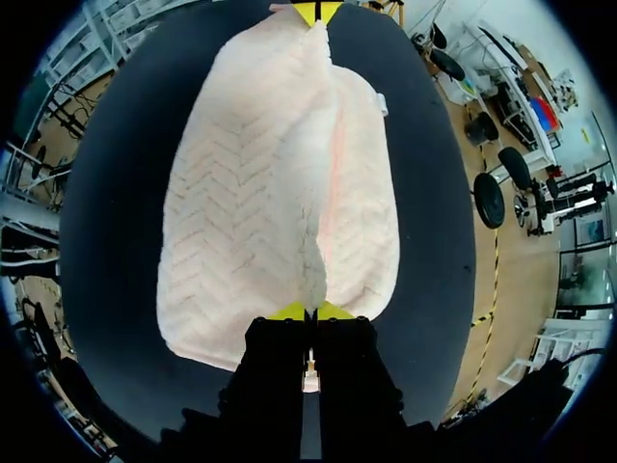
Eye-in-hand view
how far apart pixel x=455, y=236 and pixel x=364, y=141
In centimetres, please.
17.1cm
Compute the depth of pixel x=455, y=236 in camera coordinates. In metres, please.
0.223m
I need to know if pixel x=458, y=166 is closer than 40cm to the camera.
yes
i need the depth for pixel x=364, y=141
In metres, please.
0.213m
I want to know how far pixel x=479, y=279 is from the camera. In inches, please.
40.2in
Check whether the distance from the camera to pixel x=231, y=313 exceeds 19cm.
no
